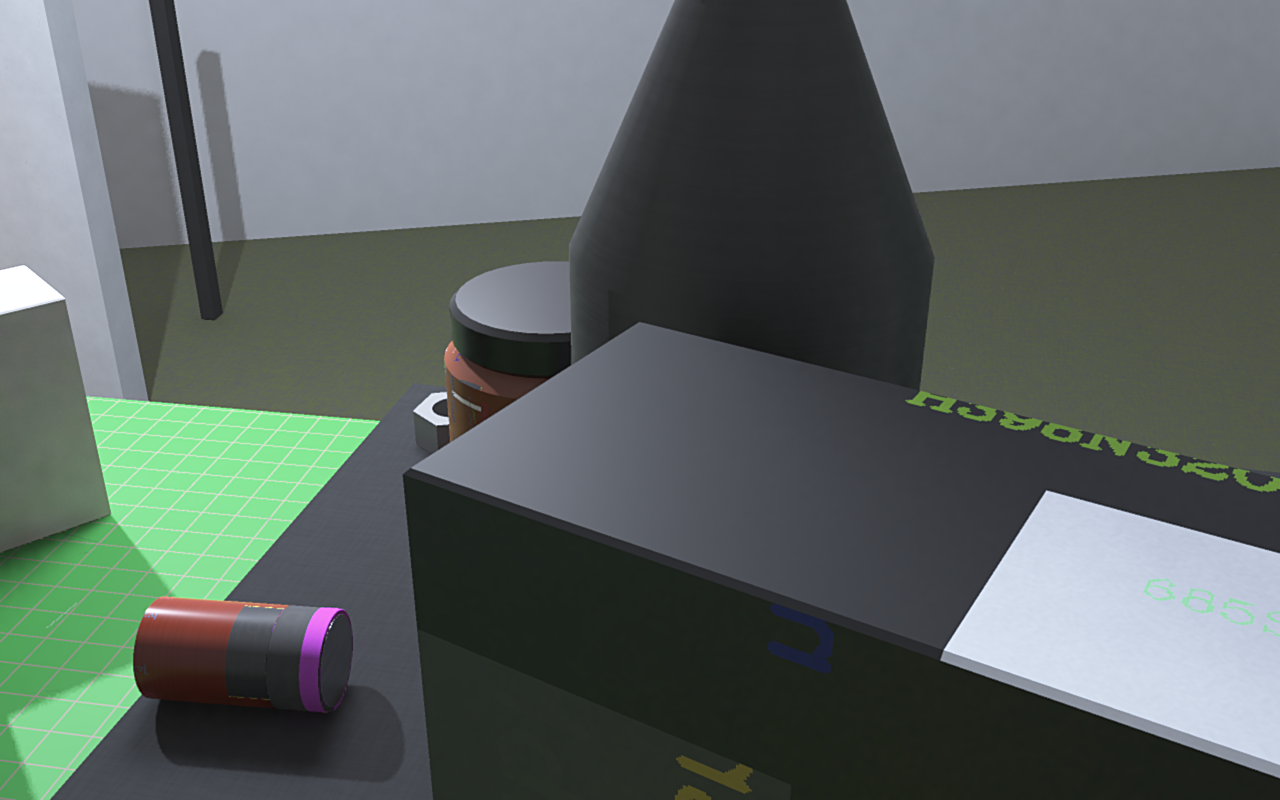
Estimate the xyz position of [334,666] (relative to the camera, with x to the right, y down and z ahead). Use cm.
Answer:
(-9.8, 8.6, 40.9)

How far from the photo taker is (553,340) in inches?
14.89

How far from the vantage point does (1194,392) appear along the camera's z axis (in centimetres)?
269.9

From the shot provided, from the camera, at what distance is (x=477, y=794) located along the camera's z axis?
0.184 meters

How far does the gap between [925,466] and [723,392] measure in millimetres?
33

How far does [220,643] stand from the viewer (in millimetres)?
399

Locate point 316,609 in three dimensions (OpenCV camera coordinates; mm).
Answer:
(-104, 68, 410)

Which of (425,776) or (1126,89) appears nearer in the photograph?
(425,776)

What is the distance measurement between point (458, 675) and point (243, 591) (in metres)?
0.324

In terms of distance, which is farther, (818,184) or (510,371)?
(510,371)

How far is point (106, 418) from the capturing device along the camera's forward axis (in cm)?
59.9

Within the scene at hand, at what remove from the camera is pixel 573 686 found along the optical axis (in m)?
0.163

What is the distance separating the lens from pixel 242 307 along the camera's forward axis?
10.188 ft

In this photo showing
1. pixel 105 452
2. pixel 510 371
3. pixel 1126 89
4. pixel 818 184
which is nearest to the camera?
pixel 818 184

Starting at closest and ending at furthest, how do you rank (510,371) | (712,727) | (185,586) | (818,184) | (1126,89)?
(712,727) → (818,184) → (510,371) → (185,586) → (1126,89)

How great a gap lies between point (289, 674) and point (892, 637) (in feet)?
0.988

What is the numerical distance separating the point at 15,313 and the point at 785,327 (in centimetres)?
34.9

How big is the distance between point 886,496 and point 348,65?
346.5 cm

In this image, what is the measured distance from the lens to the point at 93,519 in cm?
51.7

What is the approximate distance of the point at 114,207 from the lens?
11.243ft

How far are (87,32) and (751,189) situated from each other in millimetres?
3432

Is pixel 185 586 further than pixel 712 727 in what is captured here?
Yes

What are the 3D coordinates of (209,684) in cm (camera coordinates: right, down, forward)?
(-13.6, 9.0, 40.0)
